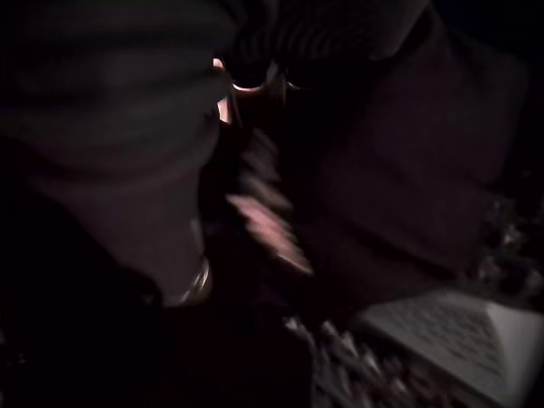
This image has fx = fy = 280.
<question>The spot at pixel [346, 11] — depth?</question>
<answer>approx. 73 millimetres</answer>
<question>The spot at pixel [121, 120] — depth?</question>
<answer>approx. 78 millimetres</answer>
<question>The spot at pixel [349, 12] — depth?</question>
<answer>approx. 73 millimetres</answer>
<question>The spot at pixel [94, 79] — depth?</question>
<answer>approx. 70 millimetres</answer>
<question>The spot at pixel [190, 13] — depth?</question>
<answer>approx. 75 millimetres</answer>
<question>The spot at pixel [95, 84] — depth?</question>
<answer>approx. 71 millimetres</answer>
